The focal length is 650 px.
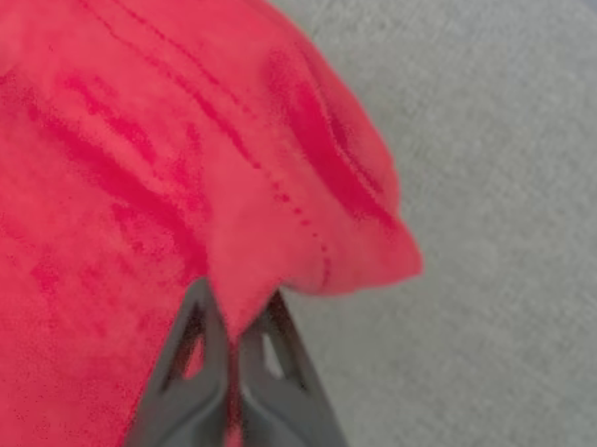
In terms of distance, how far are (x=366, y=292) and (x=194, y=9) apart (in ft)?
0.31

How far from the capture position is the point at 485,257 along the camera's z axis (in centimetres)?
21.0

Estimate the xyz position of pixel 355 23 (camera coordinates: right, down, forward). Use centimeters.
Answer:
(1.7, -6.3, 21.1)

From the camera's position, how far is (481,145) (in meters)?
0.22

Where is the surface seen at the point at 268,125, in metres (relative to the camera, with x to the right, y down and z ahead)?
(-0.008, -0.025, 0.167)

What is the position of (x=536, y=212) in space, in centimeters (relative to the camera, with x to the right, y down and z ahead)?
(7.6, -0.3, 21.7)

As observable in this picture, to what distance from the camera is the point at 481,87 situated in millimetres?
219

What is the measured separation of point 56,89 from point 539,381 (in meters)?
0.17

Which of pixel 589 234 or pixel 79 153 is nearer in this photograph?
pixel 79 153

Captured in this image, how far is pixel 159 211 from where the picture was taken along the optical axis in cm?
17.8

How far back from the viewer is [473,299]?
20.8 centimetres

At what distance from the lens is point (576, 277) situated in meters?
0.22

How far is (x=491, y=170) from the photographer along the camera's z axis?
215 millimetres

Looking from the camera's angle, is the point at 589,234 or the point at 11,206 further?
the point at 589,234

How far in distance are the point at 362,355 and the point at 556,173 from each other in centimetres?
8.8

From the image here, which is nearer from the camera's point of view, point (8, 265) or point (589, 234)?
point (8, 265)

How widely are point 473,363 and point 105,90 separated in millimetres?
137

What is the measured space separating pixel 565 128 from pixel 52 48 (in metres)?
0.16

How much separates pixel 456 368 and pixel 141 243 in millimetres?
104

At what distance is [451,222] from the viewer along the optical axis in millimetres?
209

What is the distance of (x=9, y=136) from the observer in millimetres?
178
